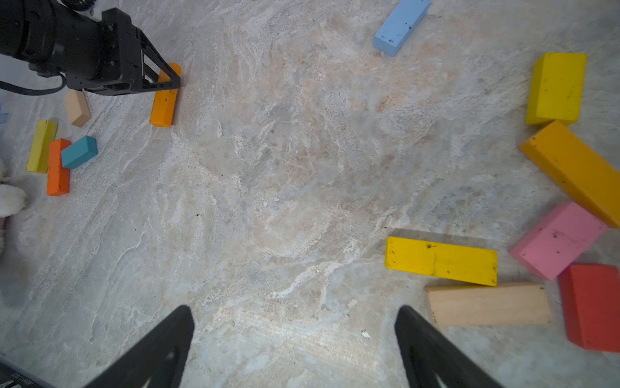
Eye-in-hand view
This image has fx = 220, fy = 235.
- Seen from the wrist camera, is moving the bare pale wood block at 511,303 toward the dark yellow block at 162,112 a move to the right or to the left?
- Left
- vertically in the picture, does the yellow wooden block at 554,102 go down or up to reach the bare pale wood block at 511,303?
- Down
- In which horizontal direction in the image should the gripper be moved to line up with the yellow wooden block at 554,102?
- Right
- Moving 0.3 meters along the pointing direction, do the gripper's fingertips undershoot the yellow wooden block at 554,102?
- No
- relative to the bare pale wood block at 511,303, is the dark yellow block at 162,112 down or up in the photo
- Up
- Does the gripper undershoot the dark yellow block at 162,112 with its fingertips when it advances 0.1 meters in its pointing direction?
- Yes
- to bring the dark yellow block at 162,112 to the bare pale wood block at 511,303, closer to camera or farther from camera?
- Closer
